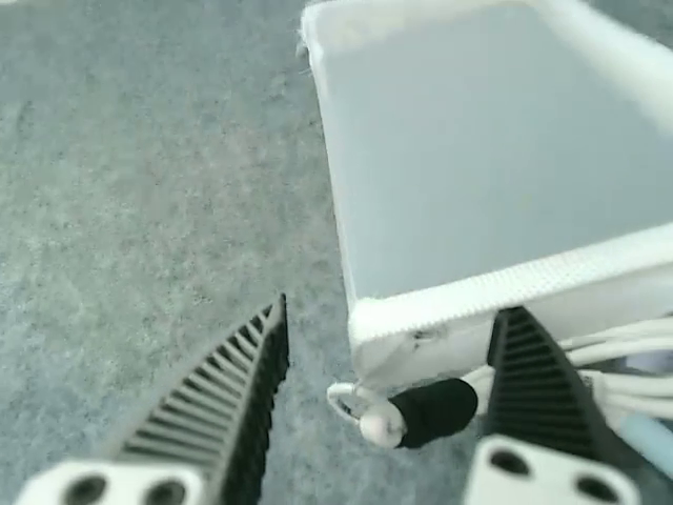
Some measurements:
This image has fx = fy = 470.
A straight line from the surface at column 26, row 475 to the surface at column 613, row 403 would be 0.248 metres long.
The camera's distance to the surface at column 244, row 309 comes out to 0.221 metres.
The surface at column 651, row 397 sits 0.168 metres from the camera.
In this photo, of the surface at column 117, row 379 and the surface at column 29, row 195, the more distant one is the surface at column 29, row 195.
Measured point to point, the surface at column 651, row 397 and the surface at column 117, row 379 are 0.221 metres apart.
